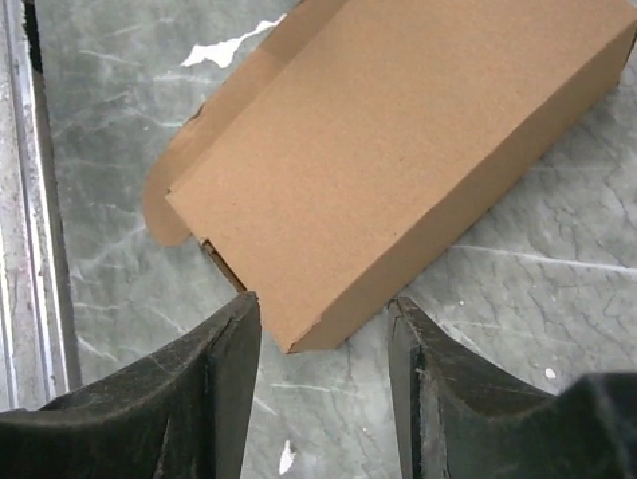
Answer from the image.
Operator: Pick the nearer of the surface at <228, 105> and the surface at <499, 275>.
Robot: The surface at <499, 275>
Operator: Report the point-to-point distance between the surface at <228, 105> and the surface at <425, 455>. A rough figure will do.
Robot: About 22 cm
Operator: Does the camera see the surface at <425, 455> from a shorter distance than the surface at <400, 267>?
Robot: Yes
Operator: How far away does the surface at <453, 165> sit from the point where this was shot? A rough figure will do.
Robot: About 19 cm
Operator: From the camera, how far is the surface at <441, 200>? A rough figure will do.
Robot: About 19 cm
Operator: dist the surface at <400, 267> to the surface at <441, 200>? A rough figure will do.
Robot: About 4 cm
Operator: Find the distance between the surface at <428, 48> and the camera. A rough figure will do.
Robot: About 20 cm
